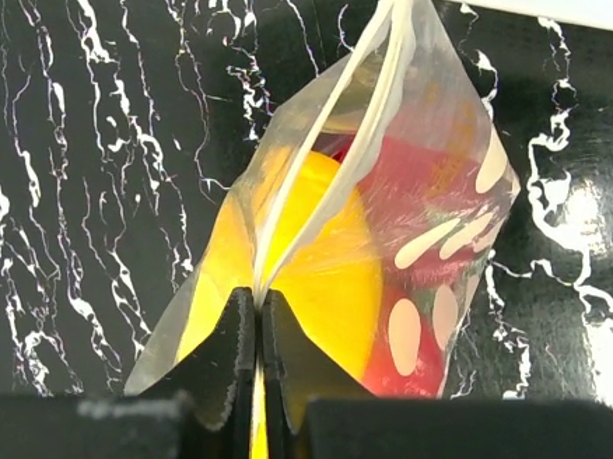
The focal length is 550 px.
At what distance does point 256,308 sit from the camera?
13.0 centimetres

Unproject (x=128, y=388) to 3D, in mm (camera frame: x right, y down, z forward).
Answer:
(-154, 137, 462)

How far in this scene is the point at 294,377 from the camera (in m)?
0.09

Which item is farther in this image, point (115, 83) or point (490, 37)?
point (115, 83)

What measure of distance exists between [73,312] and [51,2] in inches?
10.82

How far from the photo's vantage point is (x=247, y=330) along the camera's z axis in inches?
4.39

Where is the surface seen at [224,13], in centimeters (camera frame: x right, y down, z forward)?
(-6.0, -15.7, 39.3)

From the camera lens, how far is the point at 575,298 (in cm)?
32.6

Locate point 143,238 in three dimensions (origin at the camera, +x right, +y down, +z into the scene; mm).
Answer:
(-135, 8, 445)

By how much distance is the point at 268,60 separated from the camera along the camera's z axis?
0.38 meters

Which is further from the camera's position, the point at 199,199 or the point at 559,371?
the point at 199,199

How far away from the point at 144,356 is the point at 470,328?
0.860ft

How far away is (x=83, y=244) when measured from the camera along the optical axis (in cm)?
47.2

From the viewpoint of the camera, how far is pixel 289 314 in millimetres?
123

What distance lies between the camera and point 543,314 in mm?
334

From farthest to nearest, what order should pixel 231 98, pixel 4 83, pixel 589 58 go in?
pixel 4 83, pixel 231 98, pixel 589 58

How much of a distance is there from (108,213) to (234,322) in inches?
14.80

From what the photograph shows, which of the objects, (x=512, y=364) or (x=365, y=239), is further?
(x=512, y=364)

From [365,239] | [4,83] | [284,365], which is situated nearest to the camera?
[284,365]

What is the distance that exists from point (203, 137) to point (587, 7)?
269 millimetres

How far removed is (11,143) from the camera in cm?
49.5

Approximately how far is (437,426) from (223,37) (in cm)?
39.9

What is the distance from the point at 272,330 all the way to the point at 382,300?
9.5 cm
